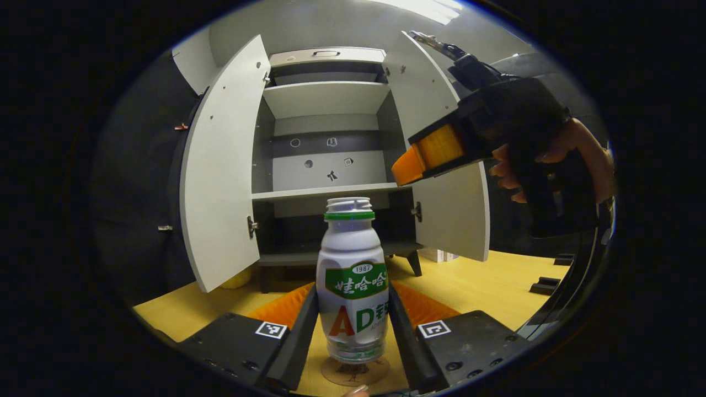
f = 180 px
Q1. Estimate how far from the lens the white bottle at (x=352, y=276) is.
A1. about 10.5 cm

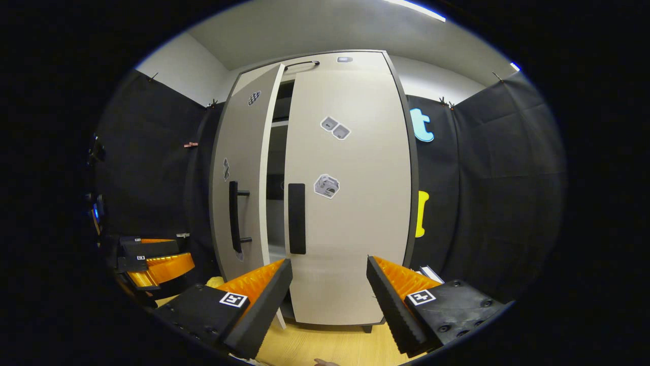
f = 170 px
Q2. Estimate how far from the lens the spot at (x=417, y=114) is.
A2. about 81.7 cm

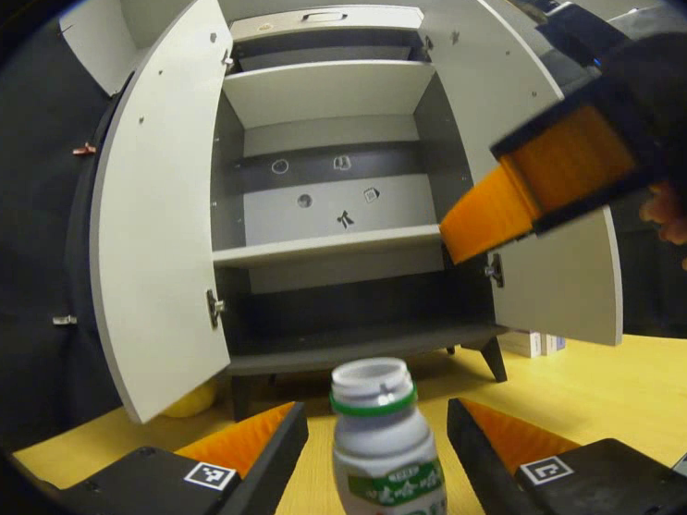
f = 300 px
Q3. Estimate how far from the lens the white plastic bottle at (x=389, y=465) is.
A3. about 10.3 cm

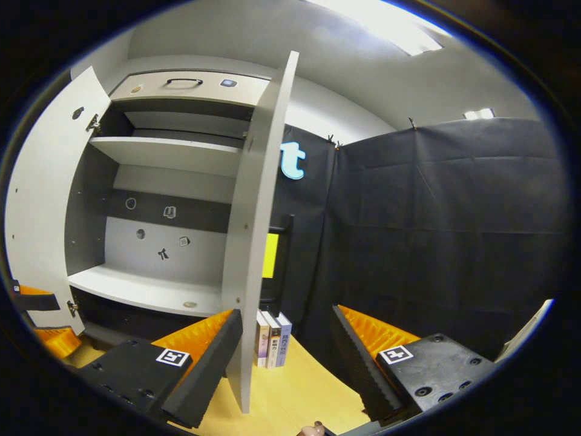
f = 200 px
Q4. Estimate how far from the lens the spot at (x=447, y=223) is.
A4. about 60.1 cm

